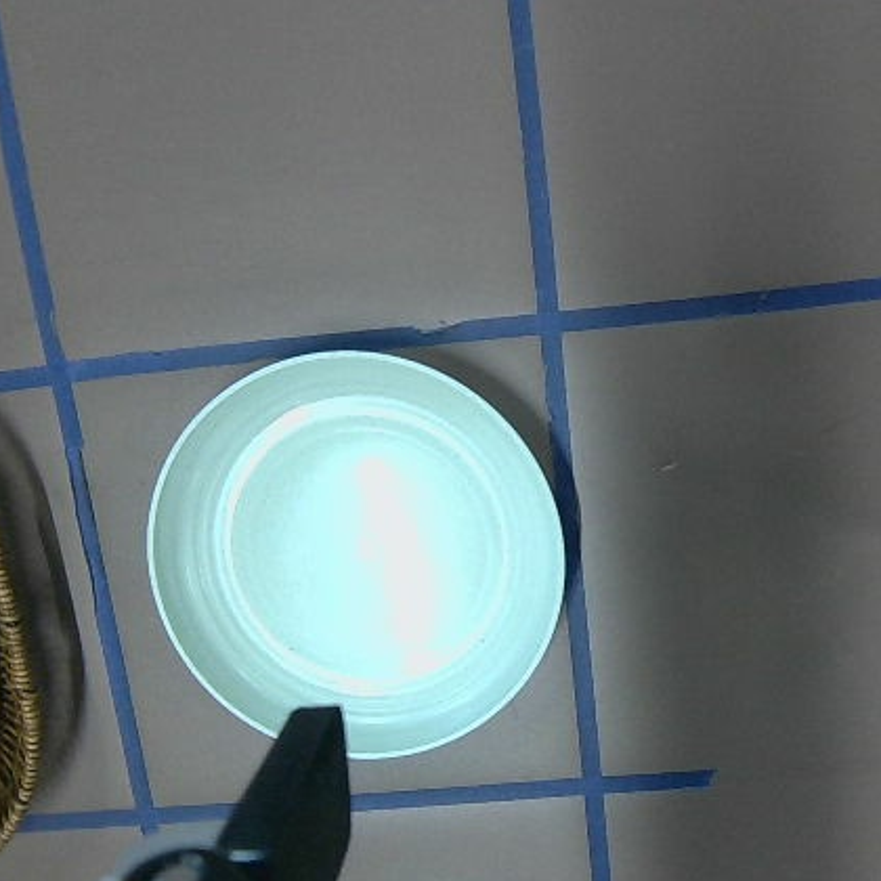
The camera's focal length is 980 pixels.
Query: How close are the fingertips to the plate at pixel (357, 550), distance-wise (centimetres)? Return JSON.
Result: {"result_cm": 33.5}
